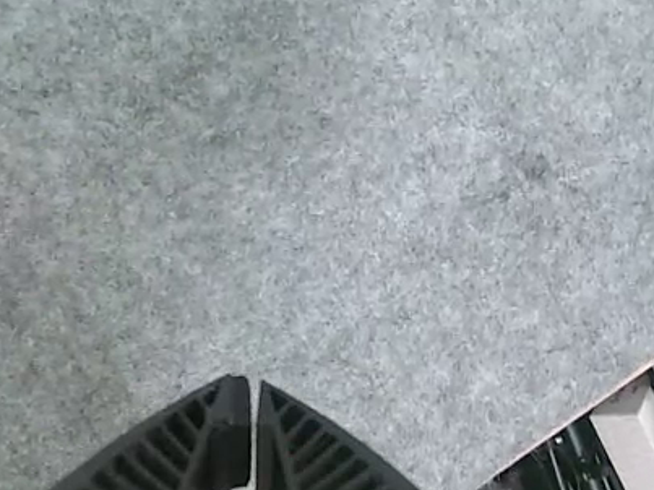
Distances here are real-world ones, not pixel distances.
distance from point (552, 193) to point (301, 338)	12.4 cm
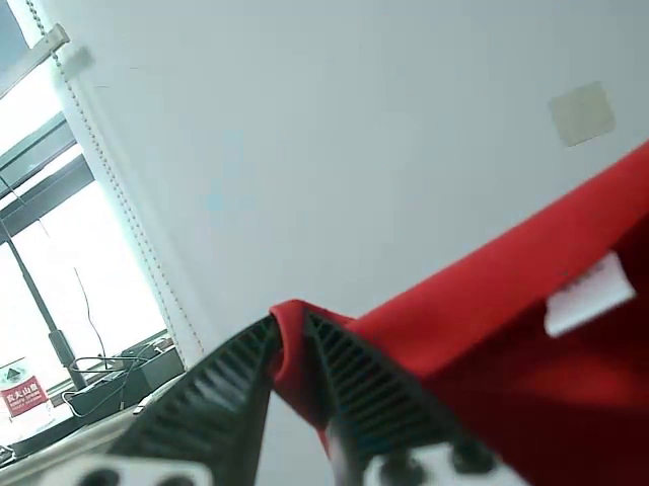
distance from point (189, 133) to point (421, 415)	64.1 cm
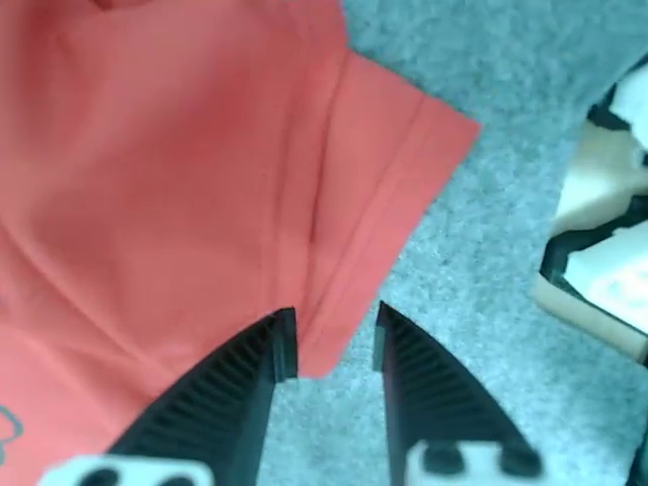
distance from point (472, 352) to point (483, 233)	5.1 cm
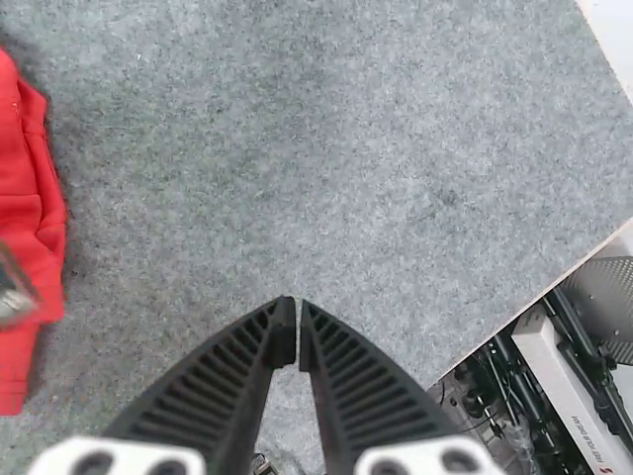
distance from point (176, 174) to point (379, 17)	17.9 cm
